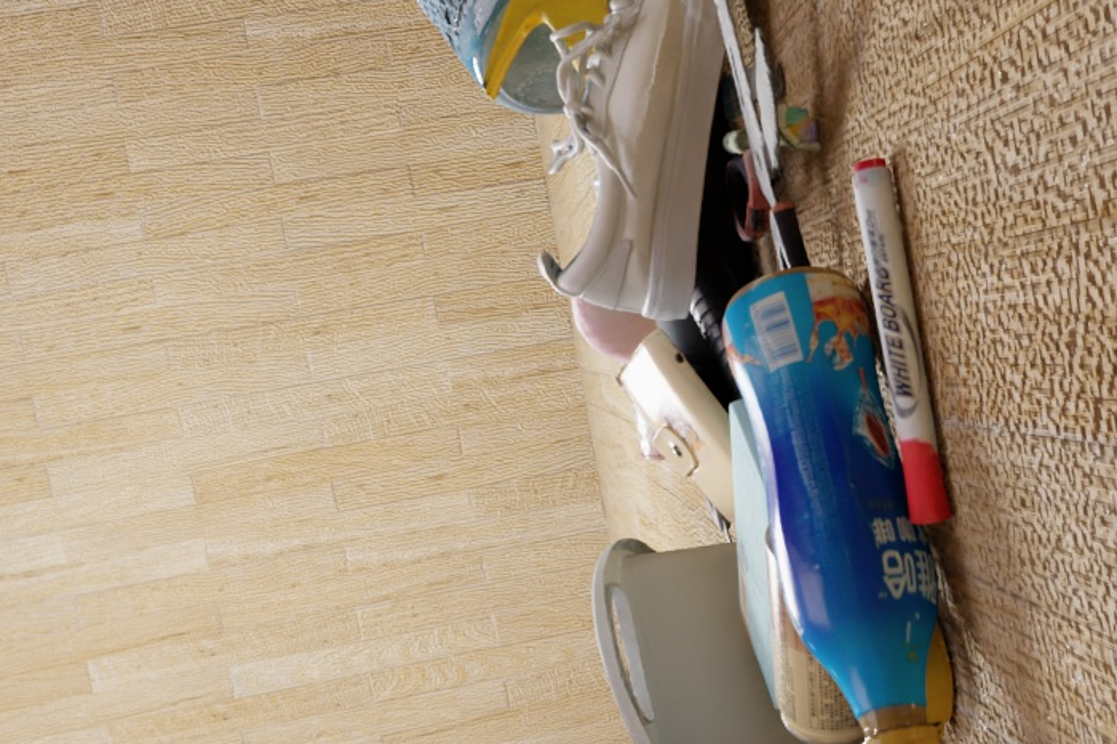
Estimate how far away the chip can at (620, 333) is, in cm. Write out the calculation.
Edges: (599, 172), (650, 458)
Real span across the view ≈ 21.9 cm
Apparent span = sqrt((650 - 599)^2 + (458 - 172)^2) = 291 px
Focal length ≈ 1470 px
Depth = focal length * real span / apparent span = 1470 * 21.9 / 291 = 110.6 cm
